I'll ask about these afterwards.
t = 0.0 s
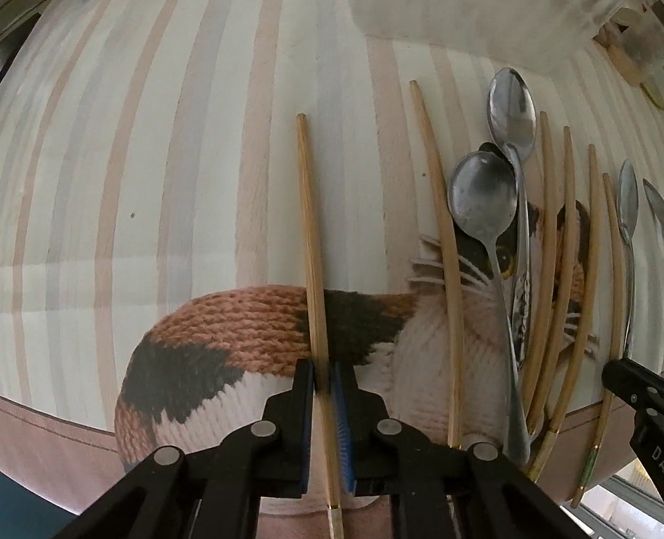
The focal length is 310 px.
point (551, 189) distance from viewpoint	13.7 cm
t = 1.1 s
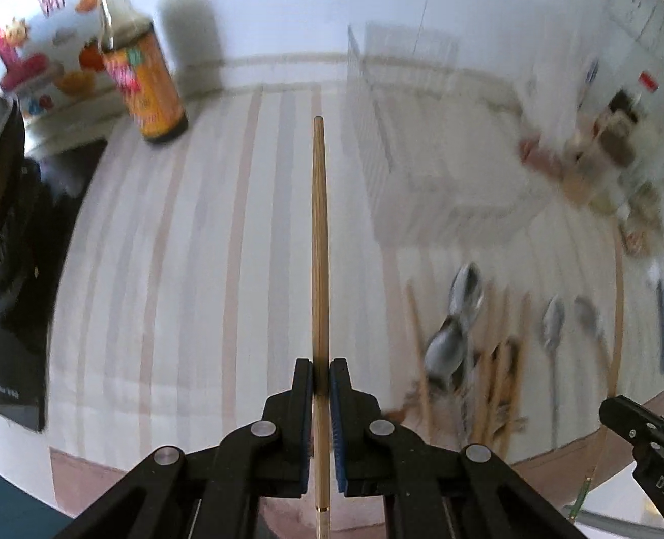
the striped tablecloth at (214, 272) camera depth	27.0 cm
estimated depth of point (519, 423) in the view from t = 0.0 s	11.9 cm
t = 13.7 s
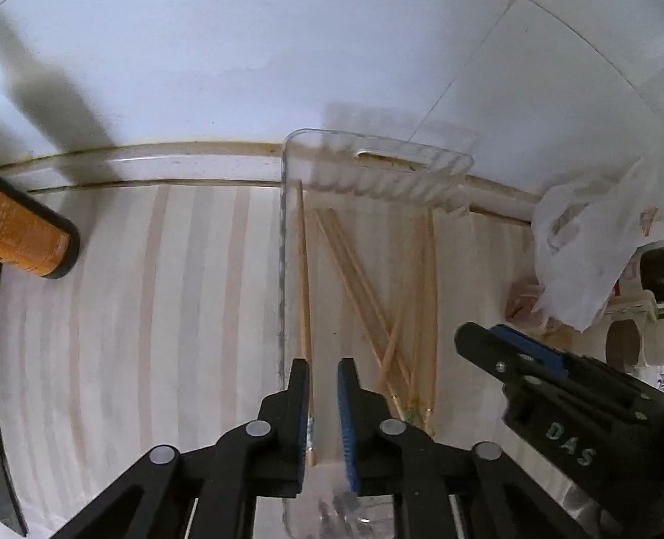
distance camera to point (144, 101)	16.9 cm
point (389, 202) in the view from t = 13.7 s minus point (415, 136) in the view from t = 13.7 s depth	7.2 cm
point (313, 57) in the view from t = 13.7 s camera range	14.9 cm
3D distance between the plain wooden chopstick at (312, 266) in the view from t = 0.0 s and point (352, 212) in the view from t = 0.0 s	2.9 cm
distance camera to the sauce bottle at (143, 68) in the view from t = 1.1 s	22.6 cm
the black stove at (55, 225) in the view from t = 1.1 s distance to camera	27.7 cm
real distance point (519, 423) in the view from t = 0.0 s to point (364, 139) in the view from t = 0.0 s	15.5 cm
